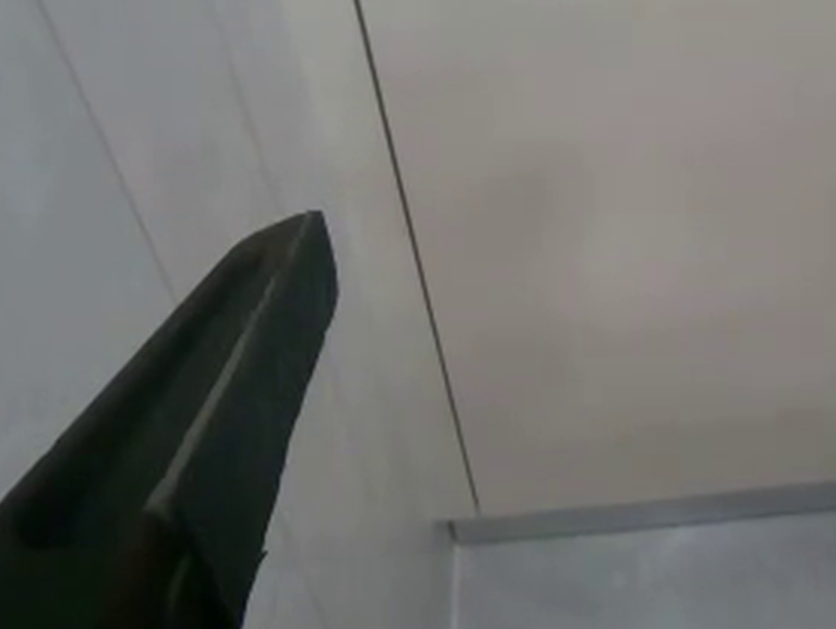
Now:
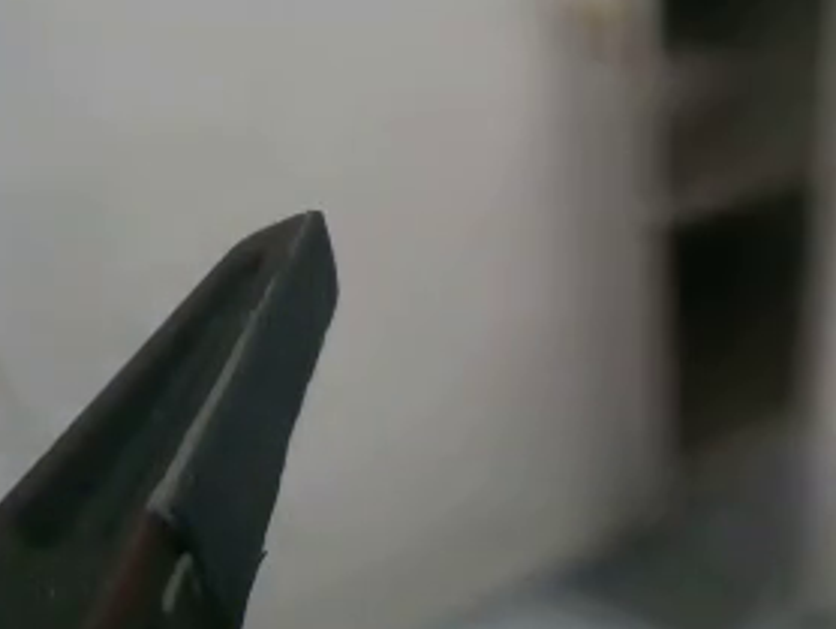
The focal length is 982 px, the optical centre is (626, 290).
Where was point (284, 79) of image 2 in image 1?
out of view
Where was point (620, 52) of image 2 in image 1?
out of view
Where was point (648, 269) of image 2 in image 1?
out of view
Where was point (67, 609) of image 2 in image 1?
on the gripper
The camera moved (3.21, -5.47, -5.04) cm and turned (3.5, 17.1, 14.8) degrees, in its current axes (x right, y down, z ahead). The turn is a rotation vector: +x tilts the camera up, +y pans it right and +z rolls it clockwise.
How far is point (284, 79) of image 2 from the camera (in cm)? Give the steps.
Match in image 1: out of view, so can't triangulate
Depth: about 45.3 cm
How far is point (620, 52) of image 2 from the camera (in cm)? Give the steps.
Match in image 1: out of view, so can't triangulate
Depth: about 54.6 cm
